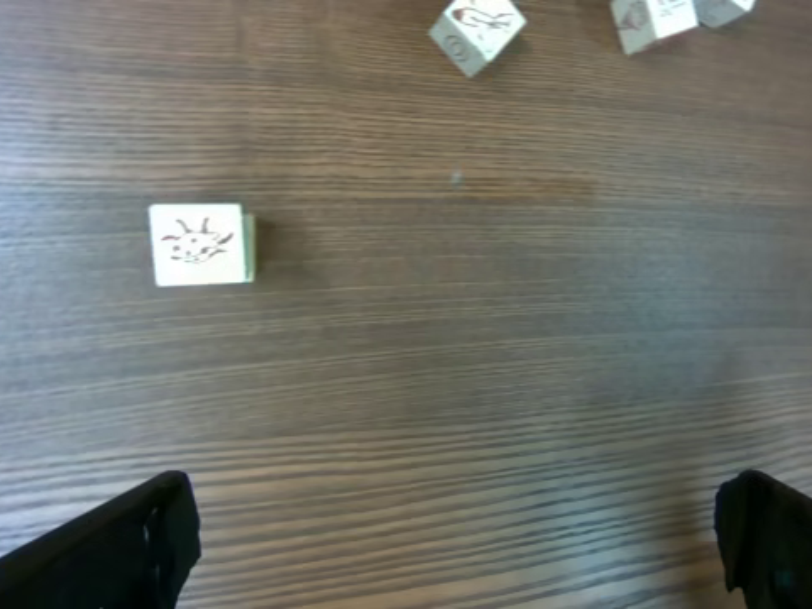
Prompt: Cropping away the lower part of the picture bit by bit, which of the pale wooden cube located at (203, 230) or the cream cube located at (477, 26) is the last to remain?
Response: The cream cube

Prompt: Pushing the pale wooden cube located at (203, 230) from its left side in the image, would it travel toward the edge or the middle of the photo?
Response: The middle

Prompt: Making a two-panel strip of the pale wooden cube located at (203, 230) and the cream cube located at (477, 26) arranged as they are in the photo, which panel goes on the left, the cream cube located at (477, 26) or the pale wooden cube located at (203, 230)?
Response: The pale wooden cube

